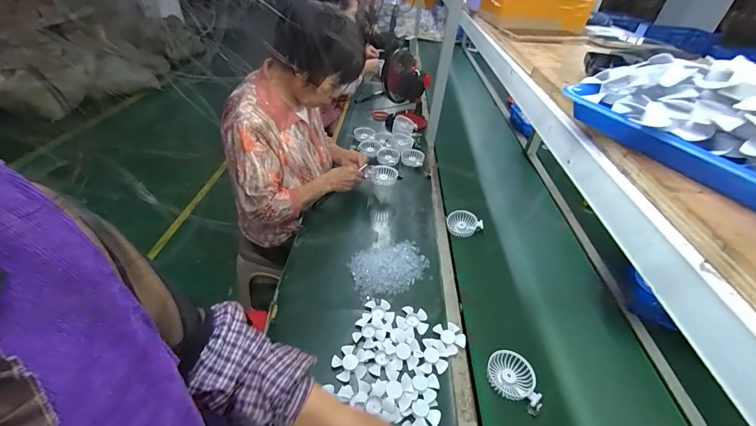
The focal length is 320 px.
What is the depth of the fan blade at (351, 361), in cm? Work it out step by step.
Endpoints: (333, 356), (371, 356)
True size ≈ 8.0 cm
Size in pixels = 371 - 333 = 38 px
Depth = focal length * true size / size in pixels = 320 * 8.0 / 38 = 67.4 cm
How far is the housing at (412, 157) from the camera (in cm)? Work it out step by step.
Endpoints: (400, 157), (425, 157)
True size ≈ 10.1 cm
Size in pixels = 425 - 400 = 25 px
Depth = focal length * true size / size in pixels = 320 * 10.1 / 25 = 129.3 cm
